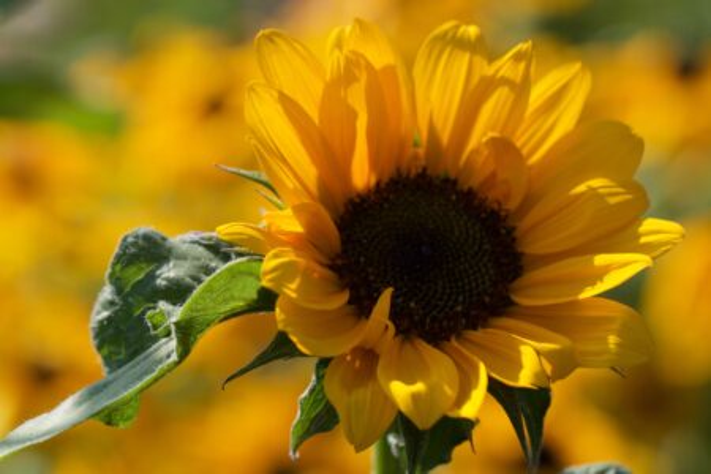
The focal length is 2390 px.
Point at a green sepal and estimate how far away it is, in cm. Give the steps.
Pixel: (313, 411)
Edge pixels: (294, 457), (327, 359)
Apparent size = √((327 − 294)² + (457 − 359)²) = 103 px
Real size ≈ 2.9 cm
Depth = focal length × real size ÷ apparent size = 2390 × 2.9 ÷ 103 = 67.3 cm
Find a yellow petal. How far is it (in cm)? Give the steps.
Pixel: (387, 81)
Edge pixels: (357, 19), (408, 157)
Apparent size = √((408 − 357)² + (157 − 19)²) = 147 px
Real size ≈ 4.3 cm
Depth = focal length × real size ÷ apparent size = 2390 × 4.3 ÷ 147 = 69.9 cm
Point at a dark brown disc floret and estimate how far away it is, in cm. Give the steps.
Pixel: (427, 255)
Edge pixels: (337, 220), (509, 285)
Apparent size = √((509 − 337)² + (285 − 220)²) = 184 px
Real size ≈ 5.6 cm
Depth = focal length × real size ÷ apparent size = 2390 × 5.6 ÷ 184 = 72.7 cm
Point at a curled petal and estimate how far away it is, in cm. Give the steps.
Pixel: (447, 90)
Edge pixels: (438, 171), (455, 22)
Apparent size = √((455 − 438)² + (171 − 22)²) = 150 px
Real size ≈ 4.5 cm
Depth = focal length × real size ÷ apparent size = 2390 × 4.5 ÷ 150 = 71.7 cm
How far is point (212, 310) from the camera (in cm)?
64.7
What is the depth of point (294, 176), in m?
0.697
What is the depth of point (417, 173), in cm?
73.8
